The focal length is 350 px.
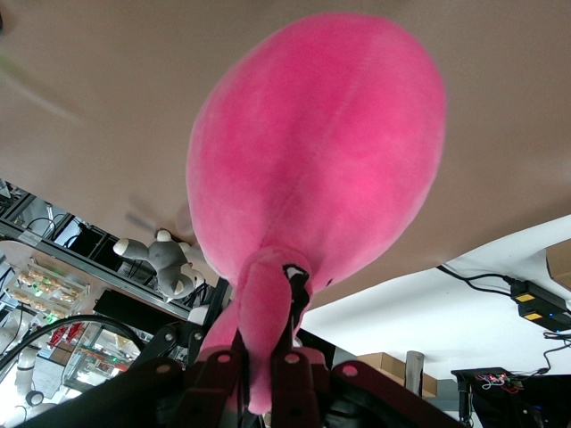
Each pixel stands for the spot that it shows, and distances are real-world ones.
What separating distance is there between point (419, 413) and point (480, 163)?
52.8 centimetres

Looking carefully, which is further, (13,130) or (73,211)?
(73,211)

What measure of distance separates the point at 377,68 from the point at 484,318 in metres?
0.929

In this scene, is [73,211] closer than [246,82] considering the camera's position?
No

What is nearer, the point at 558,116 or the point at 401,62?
the point at 401,62

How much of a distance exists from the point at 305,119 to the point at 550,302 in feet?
2.716

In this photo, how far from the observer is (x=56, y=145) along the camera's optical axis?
0.804 meters

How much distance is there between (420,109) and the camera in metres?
0.180

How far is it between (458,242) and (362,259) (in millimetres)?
594

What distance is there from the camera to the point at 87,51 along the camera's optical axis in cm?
56.7

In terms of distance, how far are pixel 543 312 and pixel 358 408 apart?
2.865 ft

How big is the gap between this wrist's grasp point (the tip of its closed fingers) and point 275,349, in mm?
39

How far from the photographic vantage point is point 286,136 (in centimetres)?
16.5

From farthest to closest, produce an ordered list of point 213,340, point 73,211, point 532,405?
point 532,405, point 73,211, point 213,340

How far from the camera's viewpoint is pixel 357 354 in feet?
4.663

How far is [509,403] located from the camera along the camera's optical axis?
131.0 cm

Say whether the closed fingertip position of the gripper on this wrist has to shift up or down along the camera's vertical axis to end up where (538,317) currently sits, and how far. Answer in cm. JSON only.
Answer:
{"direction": "down", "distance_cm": 16.7}

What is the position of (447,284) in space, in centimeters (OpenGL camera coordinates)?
(38.3, -16.1, -82.6)

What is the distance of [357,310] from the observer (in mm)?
1087

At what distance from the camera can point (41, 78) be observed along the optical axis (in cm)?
64.6

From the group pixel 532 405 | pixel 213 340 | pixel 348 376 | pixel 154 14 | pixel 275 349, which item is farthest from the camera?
pixel 532 405

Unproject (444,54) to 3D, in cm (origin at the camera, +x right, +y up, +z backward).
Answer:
(19.2, 20.0, -42.0)

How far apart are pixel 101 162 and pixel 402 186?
812 millimetres

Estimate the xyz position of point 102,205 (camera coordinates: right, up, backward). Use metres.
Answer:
(-0.527, 0.035, -0.976)

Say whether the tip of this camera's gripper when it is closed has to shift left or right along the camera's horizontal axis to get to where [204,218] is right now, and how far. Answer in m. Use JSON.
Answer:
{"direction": "left", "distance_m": 0.032}

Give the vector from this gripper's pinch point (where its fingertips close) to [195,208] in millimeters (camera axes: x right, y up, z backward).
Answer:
(-38, 67, -18)

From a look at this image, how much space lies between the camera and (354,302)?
1.050 metres
